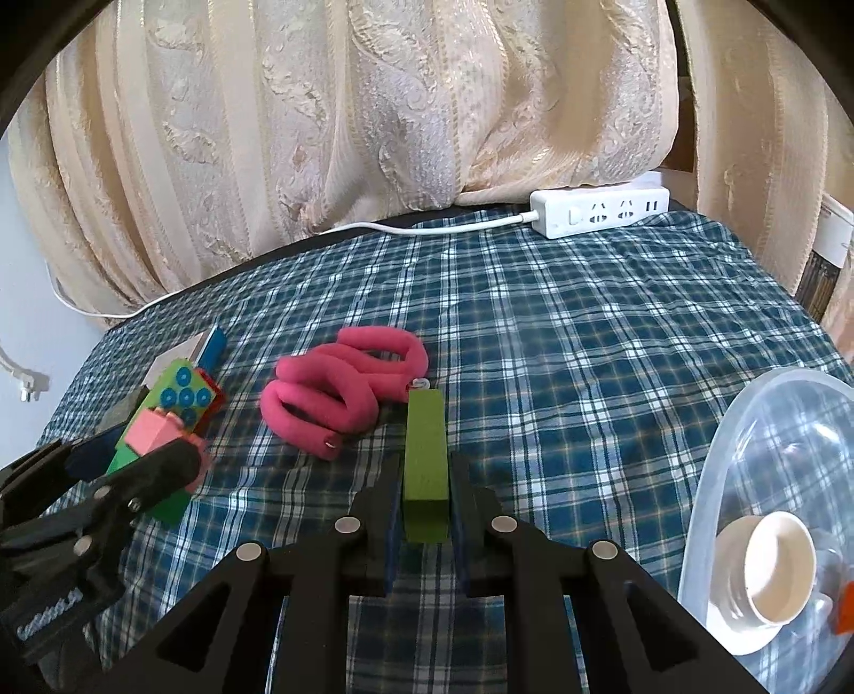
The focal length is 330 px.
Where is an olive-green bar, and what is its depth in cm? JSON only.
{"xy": [426, 459], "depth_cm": 11.1}
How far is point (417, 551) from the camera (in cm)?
12.3
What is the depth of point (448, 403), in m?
0.176
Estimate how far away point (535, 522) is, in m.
0.122
